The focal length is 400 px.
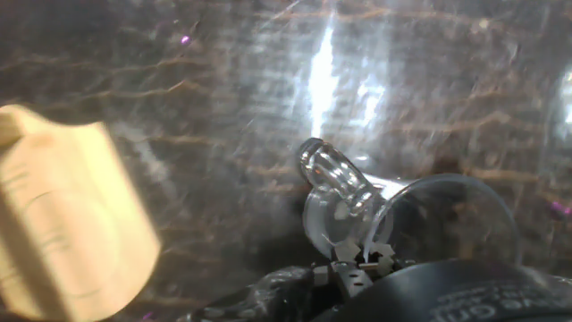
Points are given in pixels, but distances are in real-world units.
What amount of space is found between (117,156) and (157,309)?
0.141 metres

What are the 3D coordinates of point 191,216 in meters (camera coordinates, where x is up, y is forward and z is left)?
(-0.047, 0.355, 0.088)

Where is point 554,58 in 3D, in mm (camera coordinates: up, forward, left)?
(84, 324, -210)

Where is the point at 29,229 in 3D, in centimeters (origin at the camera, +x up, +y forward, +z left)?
(-5.8, 35.9, 23.2)

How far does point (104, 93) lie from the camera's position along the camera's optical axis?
0.349m

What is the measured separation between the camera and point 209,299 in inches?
14.25

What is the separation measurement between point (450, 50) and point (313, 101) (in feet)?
0.384

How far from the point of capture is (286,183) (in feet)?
1.137

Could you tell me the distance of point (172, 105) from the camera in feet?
1.137

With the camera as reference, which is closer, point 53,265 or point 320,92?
point 320,92

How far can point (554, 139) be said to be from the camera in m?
0.329

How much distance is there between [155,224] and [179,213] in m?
0.023

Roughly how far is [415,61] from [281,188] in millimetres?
152

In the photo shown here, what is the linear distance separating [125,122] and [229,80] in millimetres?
97

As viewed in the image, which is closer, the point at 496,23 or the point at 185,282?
the point at 496,23

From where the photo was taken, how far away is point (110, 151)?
35.2cm

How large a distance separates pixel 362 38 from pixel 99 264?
29.9cm

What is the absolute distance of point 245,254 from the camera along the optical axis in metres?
0.355

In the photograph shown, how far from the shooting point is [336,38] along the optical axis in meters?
0.333

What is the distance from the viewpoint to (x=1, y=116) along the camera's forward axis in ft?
1.086

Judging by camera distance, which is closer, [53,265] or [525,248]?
[525,248]
